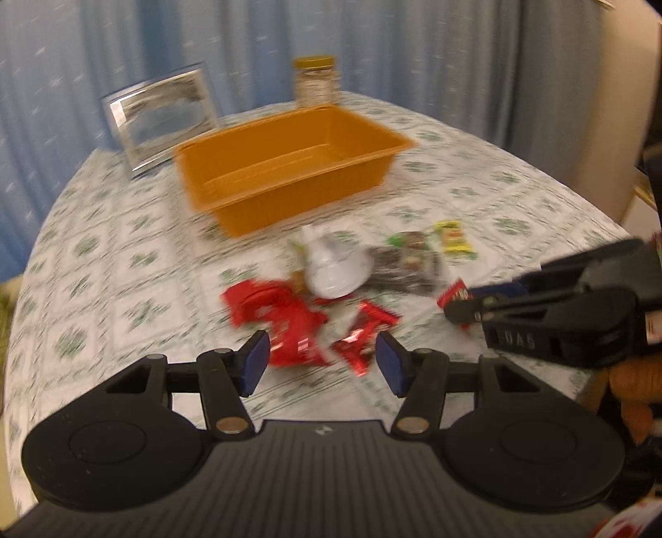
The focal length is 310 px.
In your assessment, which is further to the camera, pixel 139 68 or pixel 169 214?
pixel 139 68

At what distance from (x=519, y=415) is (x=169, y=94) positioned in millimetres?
636

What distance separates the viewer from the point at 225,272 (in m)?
0.291

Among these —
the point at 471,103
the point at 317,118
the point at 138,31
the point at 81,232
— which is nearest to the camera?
the point at 81,232

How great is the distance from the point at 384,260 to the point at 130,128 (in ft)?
1.612

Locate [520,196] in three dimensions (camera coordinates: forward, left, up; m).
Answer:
(0.361, -0.276, 0.092)

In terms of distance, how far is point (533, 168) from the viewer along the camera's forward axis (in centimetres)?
42.3

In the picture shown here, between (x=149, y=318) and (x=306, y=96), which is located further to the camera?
(x=306, y=96)

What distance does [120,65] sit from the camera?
0.532m

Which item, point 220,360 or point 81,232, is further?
point 81,232

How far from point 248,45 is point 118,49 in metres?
0.354

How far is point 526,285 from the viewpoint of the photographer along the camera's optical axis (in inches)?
6.75

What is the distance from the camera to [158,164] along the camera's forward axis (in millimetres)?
484

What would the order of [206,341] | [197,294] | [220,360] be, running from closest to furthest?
1. [220,360]
2. [206,341]
3. [197,294]

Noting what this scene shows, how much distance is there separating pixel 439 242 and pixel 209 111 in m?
0.497

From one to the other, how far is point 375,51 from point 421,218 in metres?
0.860

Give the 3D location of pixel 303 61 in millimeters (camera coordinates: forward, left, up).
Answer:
(540, 40, 413)

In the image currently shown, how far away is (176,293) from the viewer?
0.893 feet

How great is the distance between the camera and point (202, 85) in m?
0.504

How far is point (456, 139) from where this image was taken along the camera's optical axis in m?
0.507

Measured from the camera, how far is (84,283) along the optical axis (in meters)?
0.288

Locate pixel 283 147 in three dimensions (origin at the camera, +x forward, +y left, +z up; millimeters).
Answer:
(462, 62, 181)

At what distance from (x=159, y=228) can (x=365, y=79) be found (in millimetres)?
897
